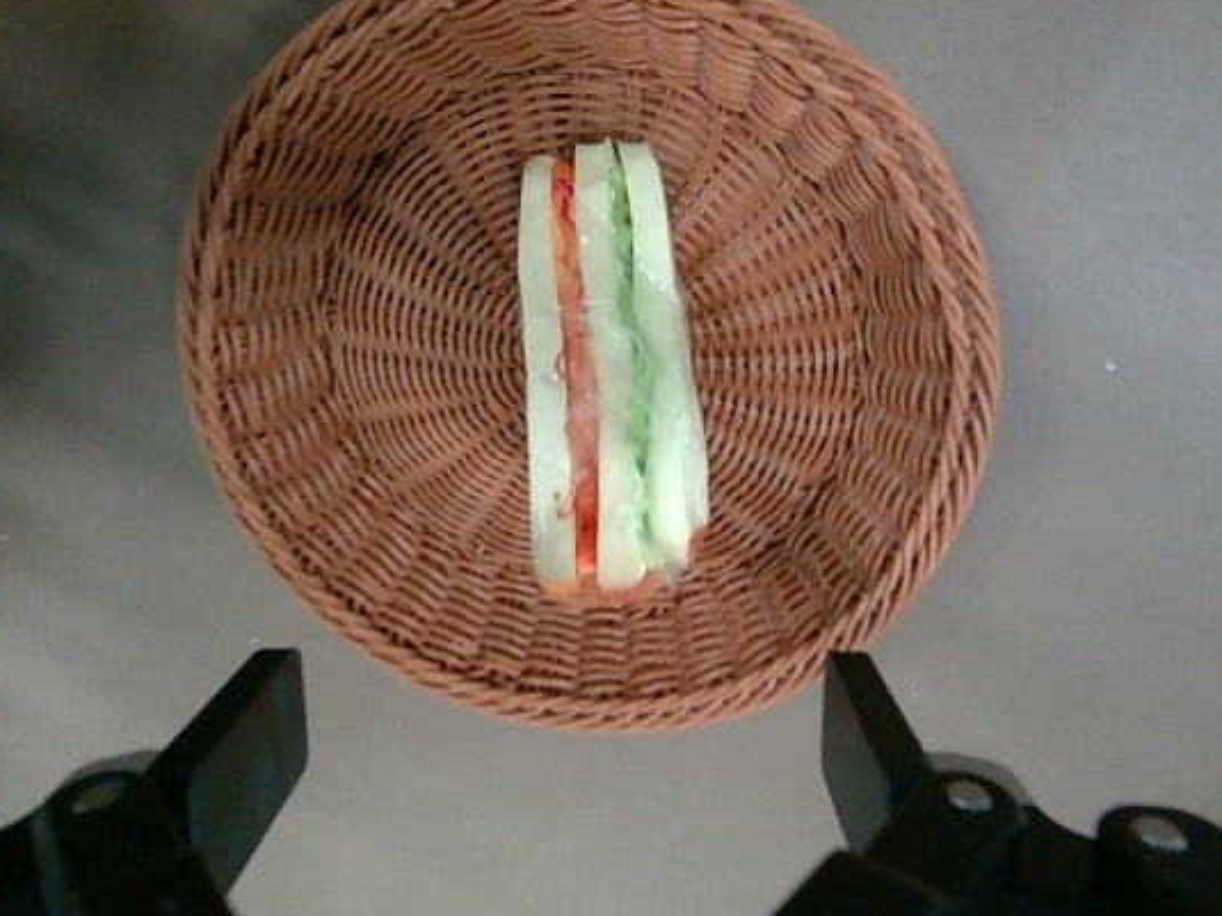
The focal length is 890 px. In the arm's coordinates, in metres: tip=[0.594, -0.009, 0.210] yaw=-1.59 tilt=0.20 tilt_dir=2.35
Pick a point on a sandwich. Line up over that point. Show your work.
Sandwich: pixel (611, 375)
Where the gripper would land: (641, 456)
Offset right in the picture ≈ -0.010 m
Offset up in the picture ≈ 0.019 m
Picture right, in the arm's axes = (cos(yaw), sin(yaw)) = (cos(-1.59), sin(-1.59)) = (-0.019, -1.000)
Picture up, in the arm's axes = (-sin(yaw), cos(yaw)) = (1.000, -0.019)
Move = offset right · picture right + offset up · picture up = -0.010 · (-0.019, -1.000) + 0.019 · (1.000, -0.019) = (0.019, 0.010) m
New position = tip + move = (0.594, -0.009) + (0.019, 0.010) = (0.613, 0.001) m
Distance to move = √(0.019² + 0.010²) = 0.021 m
Lined up to begin with (within 0.02 m)? 0.021 ≥ 0.02, so no
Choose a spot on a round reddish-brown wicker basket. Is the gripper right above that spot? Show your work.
Round reddish-brown wicker basket: pixel (334, 229)
Where the gripper would land: (641, 456)
Offset right in the picture ≈ -0.133 m
Offset up in the picture ≈ 0.050 m
Picture right, in the arm's axes = (cos(yaw), sin(yaw)) = (cos(-1.59), sin(-1.59)) = (-0.019, -1.000)
Picture up, in the arm's axes = (-sin(yaw), cos(yaw)) = (1.000, -0.019)
Move = offset right · picture right + offset up · picture up = -0.133 · (-0.019, -1.000) + 0.050 · (1.000, -0.019) = (0.053, 0.132) m
New position = tip + move = (0.594, -0.009) + (0.053, 0.132) = (0.647, 0.123) m
Distance to move = √(0.053² + 0.132²) = 0.142 m
Lined up (within 0.02 m)? 0.142 ≥ 0.02, so no
